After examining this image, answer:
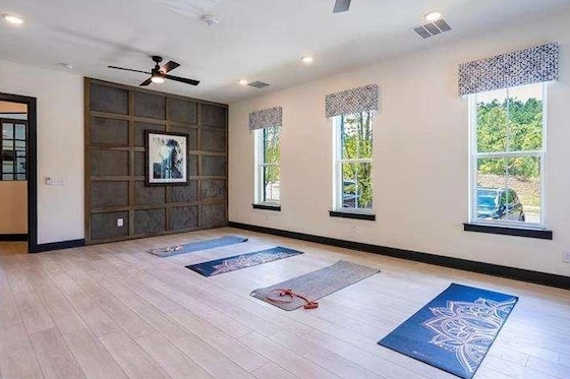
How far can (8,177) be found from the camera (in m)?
6.41

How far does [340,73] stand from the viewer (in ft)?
17.1

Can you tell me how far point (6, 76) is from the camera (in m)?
4.78

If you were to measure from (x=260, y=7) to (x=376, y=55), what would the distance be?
1.99m

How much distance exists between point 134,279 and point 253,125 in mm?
4006

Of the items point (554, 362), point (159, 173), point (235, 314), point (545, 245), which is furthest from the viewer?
point (159, 173)

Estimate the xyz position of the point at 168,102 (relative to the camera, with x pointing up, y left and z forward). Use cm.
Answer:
(177, 234, 650)

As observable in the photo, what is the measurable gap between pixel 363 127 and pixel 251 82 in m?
2.21

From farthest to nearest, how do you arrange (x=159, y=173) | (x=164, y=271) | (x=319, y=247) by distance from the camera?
(x=159, y=173) → (x=319, y=247) → (x=164, y=271)

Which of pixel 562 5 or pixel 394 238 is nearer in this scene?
pixel 562 5

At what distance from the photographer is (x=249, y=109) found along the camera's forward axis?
694cm

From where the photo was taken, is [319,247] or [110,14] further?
[319,247]

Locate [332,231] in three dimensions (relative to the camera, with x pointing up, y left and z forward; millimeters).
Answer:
(-709, -817, 5453)

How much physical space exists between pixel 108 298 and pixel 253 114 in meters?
4.59

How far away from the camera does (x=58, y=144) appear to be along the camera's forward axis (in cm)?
526

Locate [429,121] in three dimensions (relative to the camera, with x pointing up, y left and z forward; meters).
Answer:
(0.92, -1.94, 4.22)

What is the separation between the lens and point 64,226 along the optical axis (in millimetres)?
5345

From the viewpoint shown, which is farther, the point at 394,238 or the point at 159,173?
the point at 159,173

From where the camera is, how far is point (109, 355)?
7.20 ft

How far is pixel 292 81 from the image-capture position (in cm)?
571

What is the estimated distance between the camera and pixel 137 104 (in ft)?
20.0

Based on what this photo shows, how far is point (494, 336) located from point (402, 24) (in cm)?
318

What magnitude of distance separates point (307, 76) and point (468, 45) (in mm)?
2450
